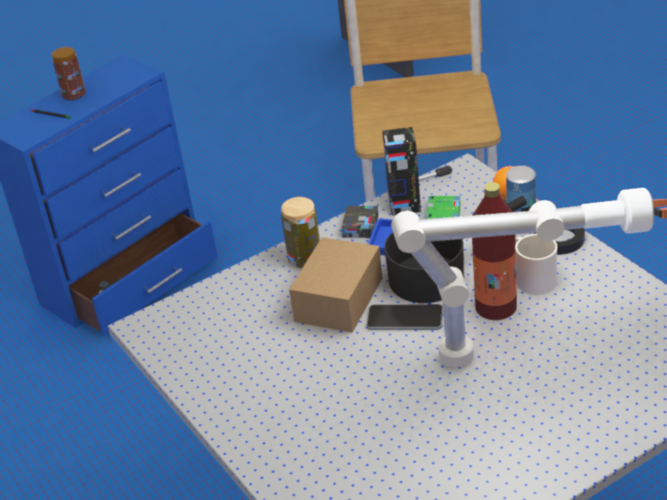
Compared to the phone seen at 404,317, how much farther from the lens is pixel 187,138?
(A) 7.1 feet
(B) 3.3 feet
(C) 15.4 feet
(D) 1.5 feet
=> A
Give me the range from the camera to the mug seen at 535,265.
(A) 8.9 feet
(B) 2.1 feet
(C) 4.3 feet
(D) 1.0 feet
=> A
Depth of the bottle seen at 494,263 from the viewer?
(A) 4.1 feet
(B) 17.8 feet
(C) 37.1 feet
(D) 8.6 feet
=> D
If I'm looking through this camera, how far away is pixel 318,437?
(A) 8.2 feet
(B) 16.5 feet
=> A
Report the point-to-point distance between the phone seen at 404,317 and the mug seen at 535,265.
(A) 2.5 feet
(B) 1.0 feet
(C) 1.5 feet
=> B
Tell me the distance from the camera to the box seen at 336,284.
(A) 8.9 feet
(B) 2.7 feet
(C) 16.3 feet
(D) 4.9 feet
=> A
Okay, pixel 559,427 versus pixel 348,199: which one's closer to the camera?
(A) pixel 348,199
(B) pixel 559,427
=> B
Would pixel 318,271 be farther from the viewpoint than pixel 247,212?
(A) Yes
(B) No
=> B
